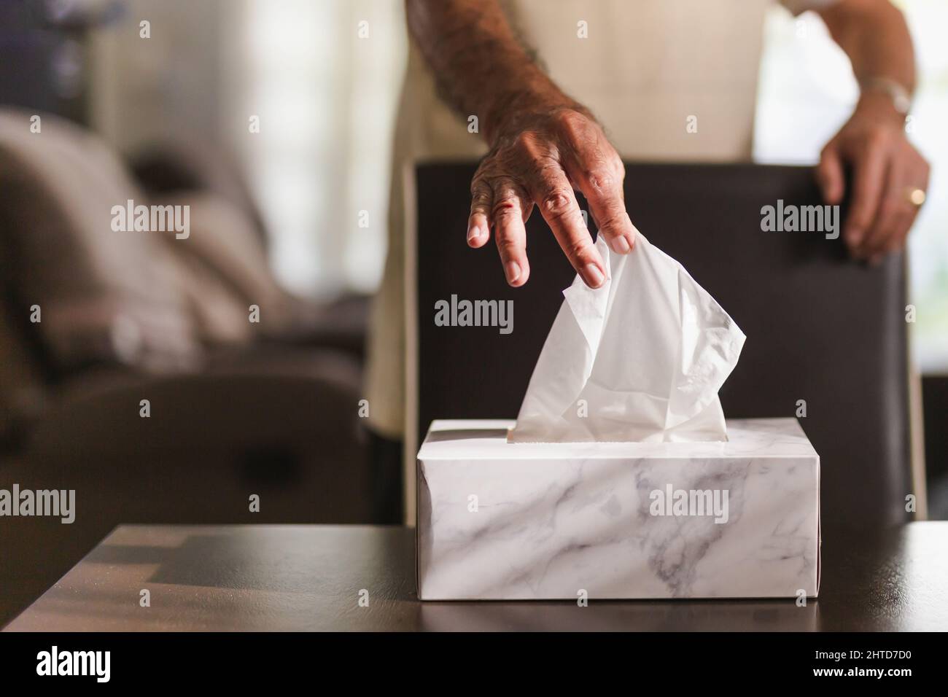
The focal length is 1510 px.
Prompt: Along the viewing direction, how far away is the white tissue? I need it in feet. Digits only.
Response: 3.0

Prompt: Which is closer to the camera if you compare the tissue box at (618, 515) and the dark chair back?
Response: tissue box

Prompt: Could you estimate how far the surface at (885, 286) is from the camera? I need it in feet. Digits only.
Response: 4.2

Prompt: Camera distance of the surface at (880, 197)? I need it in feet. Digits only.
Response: 4.2

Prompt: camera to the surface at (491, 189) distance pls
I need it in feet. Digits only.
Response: 3.2

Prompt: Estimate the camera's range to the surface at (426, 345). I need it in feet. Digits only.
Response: 4.2

